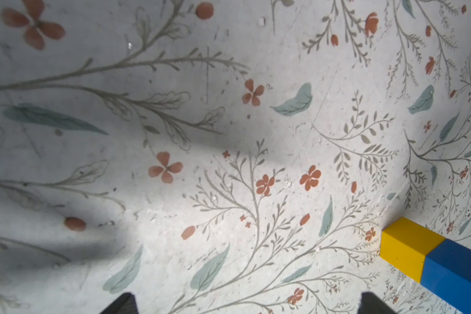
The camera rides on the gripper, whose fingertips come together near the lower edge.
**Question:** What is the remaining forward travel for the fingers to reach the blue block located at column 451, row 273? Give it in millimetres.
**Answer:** 63mm.

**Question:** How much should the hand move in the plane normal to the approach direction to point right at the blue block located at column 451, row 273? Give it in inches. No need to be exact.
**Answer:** Right 6in and down 2in.

